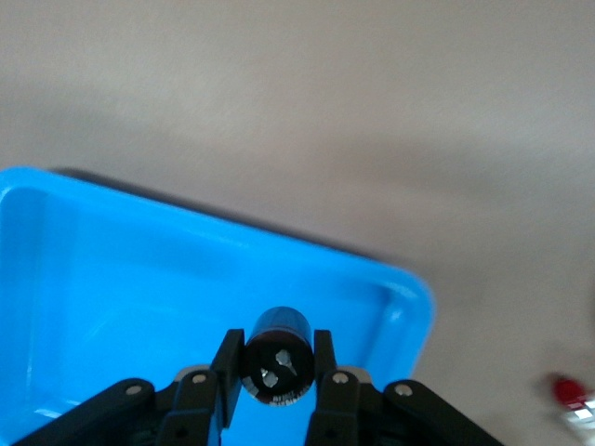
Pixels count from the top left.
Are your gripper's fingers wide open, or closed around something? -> Closed around a dark cylindrical object
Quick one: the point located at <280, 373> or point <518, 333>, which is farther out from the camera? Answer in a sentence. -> Point <518, 333> is farther.
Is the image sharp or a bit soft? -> It looks a bit soft and grainy, especially toward the right edge.
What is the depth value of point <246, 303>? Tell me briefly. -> Estimated at 297 mm.
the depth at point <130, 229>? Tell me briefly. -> 285 mm from the camera.
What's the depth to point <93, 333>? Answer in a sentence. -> It's roughly 310 mm from the lens.
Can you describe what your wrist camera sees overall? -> Black gripper fingers at the bottom of the view hold a dark cylindrical object over a bright blue tray. The tray rests on a plain greyish-beige surface. At the lower right edge, a small red and silvery object is partly in view.
